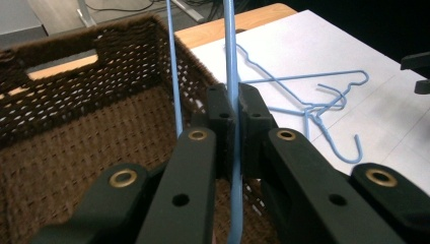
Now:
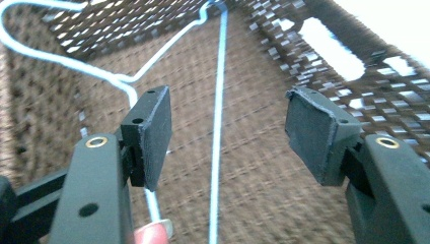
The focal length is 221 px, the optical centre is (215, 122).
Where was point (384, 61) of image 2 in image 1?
hidden
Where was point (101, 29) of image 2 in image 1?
[22, 115]
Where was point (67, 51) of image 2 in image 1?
out of view
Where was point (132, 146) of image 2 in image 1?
on the gripper
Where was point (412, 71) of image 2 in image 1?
hidden
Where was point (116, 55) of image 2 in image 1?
[38, 138]
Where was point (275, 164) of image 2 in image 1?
hidden
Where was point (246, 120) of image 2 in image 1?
hidden
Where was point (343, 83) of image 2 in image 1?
hidden
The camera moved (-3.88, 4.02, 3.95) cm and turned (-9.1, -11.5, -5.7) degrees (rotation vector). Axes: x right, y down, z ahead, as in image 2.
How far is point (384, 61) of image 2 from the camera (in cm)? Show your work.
In image 1: hidden, so can't triangulate
Estimated depth ≈ 17.0 cm
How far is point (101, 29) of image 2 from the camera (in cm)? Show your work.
In image 1: (22, 115)
Lens distortion: small
With the camera's turn undone = (22, 115) rotated by (9.1, 11.5, 5.7) degrees = (89, 68)
Shift in y = 68 - 29 = 39 px
Pixels from centre = 68 - 122 = -54 px
Depth = (focal length * move down - pixels from centre * move ahead) / shift = (221 * 4.02 - (-54) * 3.95) / 39 = (888.42 - (-213.3)) / 39 = 1101.72 / 39 = 28.2 cm
